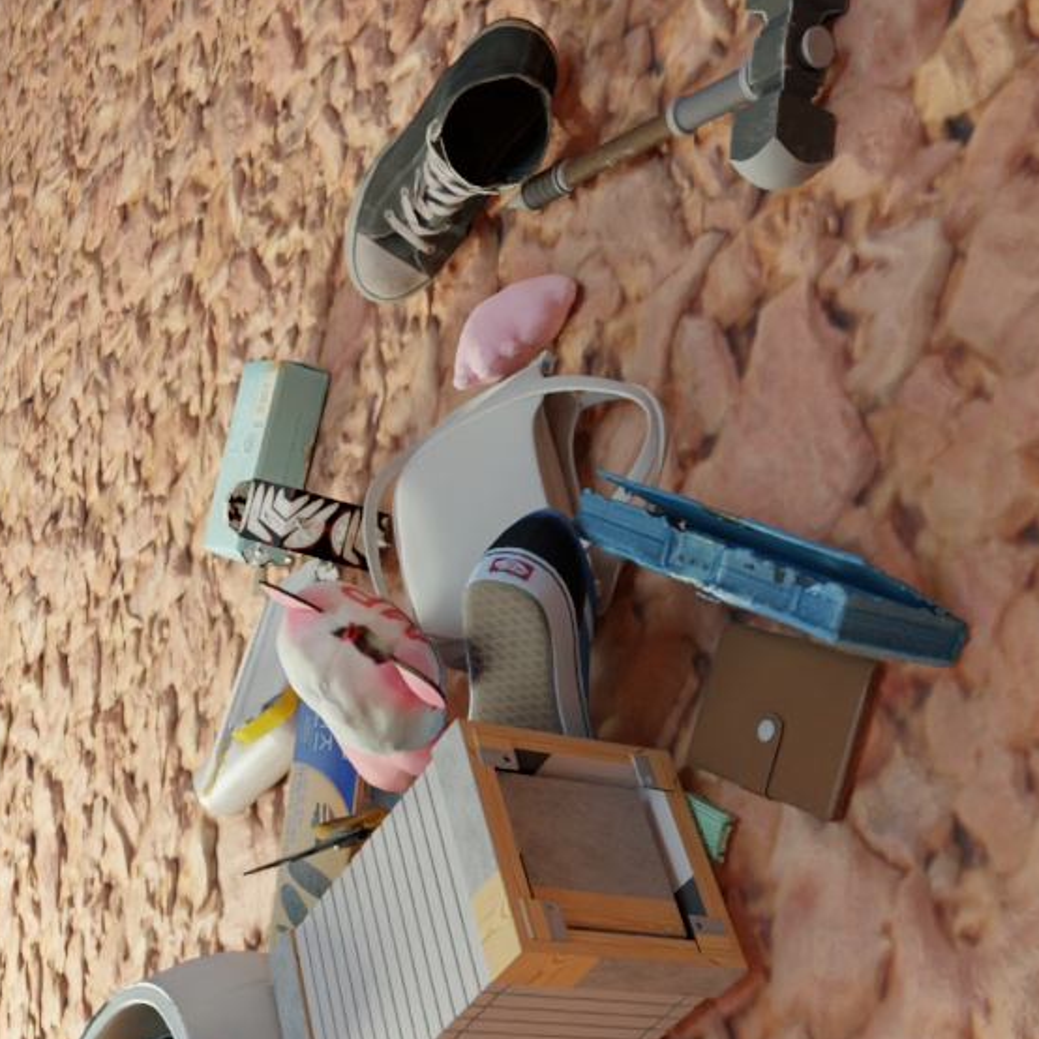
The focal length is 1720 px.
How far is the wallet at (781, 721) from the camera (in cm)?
93.0
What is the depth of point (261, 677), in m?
1.33
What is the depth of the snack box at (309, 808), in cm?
124.2
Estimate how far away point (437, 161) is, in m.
1.20
